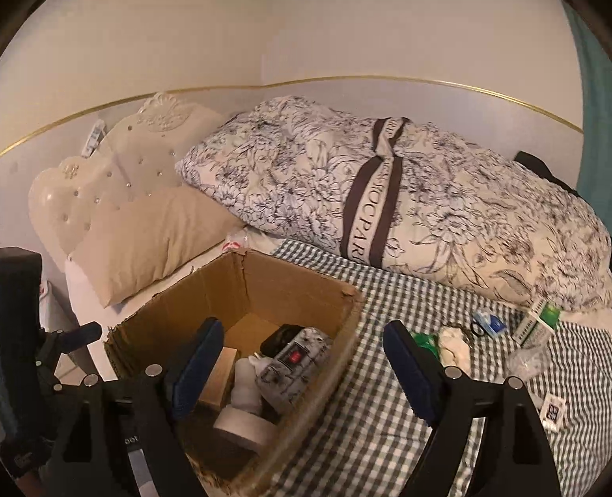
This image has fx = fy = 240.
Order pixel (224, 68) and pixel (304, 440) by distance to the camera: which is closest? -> pixel (304, 440)
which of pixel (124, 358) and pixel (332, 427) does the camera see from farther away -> pixel (332, 427)
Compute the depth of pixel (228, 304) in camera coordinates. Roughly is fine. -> about 40 cm
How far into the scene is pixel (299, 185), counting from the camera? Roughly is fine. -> about 64 cm
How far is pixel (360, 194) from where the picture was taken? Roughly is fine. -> about 57 cm
